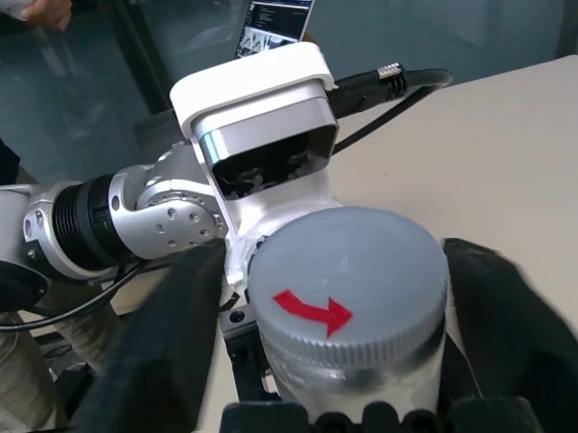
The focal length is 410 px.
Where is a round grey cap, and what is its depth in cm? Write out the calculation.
Position in the image: (348, 281)
Edges: (248, 287), (447, 287)
Size in pixels = 447 − 248 = 199 px
Actual size ≈ 5.1 cm
Distance = focal length × actual size / size in pixels = 410 × 5.1 / 199 = 10.5 cm
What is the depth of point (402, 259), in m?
0.108
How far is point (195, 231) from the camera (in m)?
0.245
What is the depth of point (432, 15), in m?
1.075
